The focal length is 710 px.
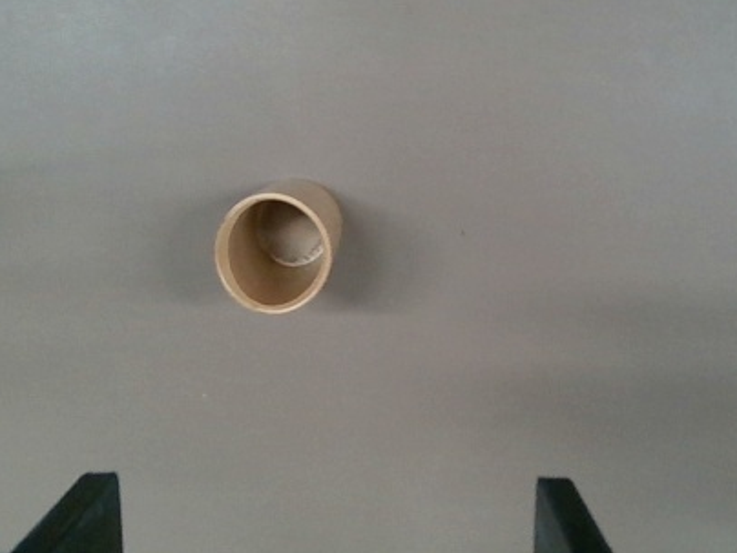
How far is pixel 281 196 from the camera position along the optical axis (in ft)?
1.529

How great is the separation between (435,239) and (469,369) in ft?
0.395

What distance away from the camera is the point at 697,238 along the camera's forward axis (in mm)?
594

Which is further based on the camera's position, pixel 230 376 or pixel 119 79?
pixel 230 376

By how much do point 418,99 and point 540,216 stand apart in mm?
142

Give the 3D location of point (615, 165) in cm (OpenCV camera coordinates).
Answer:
(20.7, -9.3, 58.1)

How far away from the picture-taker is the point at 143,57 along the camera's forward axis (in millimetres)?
570

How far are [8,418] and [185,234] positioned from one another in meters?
0.240

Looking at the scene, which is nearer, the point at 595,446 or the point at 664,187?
the point at 664,187

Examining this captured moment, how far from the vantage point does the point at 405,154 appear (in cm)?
58.3

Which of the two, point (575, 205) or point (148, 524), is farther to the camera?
point (148, 524)

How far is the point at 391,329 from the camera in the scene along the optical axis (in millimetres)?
620

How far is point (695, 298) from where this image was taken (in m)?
0.607

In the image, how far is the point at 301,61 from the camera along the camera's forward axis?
22.32 inches

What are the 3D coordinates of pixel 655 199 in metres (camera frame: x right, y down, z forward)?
(0.242, -0.065, 0.587)

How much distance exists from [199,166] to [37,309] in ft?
0.636

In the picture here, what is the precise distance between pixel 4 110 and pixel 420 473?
477 mm

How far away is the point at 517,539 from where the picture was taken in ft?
2.183

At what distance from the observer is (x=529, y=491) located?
0.654 meters

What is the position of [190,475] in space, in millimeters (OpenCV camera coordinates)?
(-162, 181, 658)

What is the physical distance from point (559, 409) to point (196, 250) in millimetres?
348
